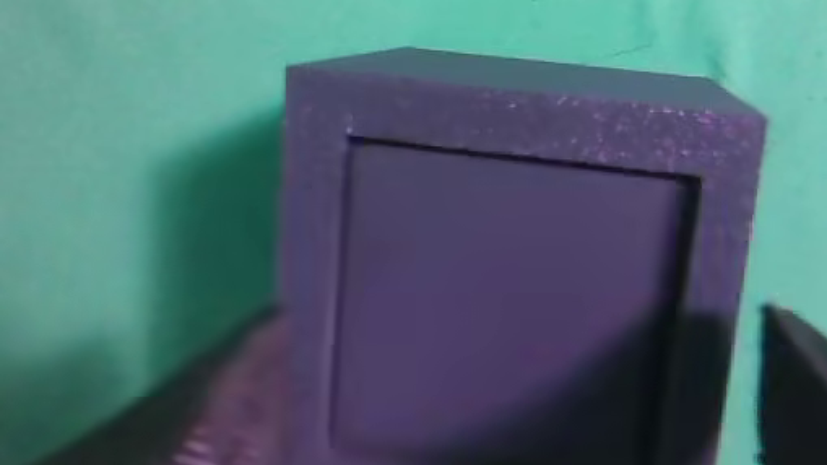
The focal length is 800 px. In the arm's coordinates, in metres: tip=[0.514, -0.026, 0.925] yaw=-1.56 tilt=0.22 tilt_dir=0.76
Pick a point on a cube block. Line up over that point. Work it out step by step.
Cube block: pixel (506, 299)
Spot straight below the gripper: (532, 243)
Offset right in the image ≈ -0.004 m
Offset up in the image ≈ -0.011 m
Image right, in the arm's axes = (cos(yaw), sin(yaw)) = (cos(-1.56), sin(-1.56)) = (0.011, -1.000)
Image up, in the arm's axes = (-sin(yaw), cos(yaw)) = (1.000, 0.011)
Move = offset right × image right + offset up × image up = -0.004 × (0.011, -1.000) + (-0.011) × (1.000, 0.011) = (-0.011, 0.004) m
Target = tip + move = (0.514, -0.026) + (-0.011, 0.004) = (0.503, -0.022) m
Length of the move = √((-0.011)² + 0.004²) = 0.012 m
Lined up to begin with (within 0.02 m)? 0.012 < 0.02, so yes
